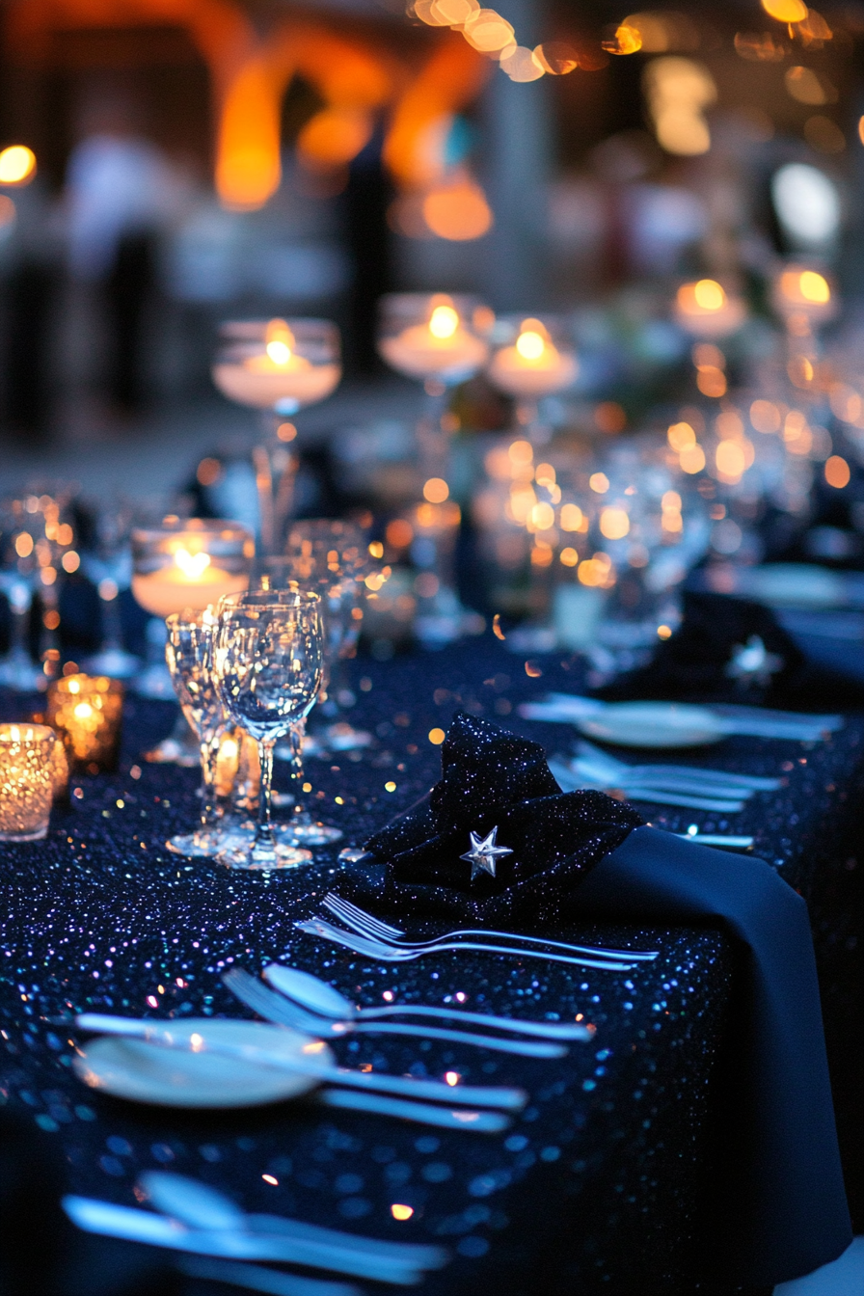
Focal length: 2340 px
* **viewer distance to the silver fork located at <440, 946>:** 128.6 cm
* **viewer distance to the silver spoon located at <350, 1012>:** 120.2 cm
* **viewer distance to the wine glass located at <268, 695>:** 139.7 cm
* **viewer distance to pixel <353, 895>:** 135.0 cm
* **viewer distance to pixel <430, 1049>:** 116.3 cm
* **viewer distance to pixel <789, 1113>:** 131.4 cm
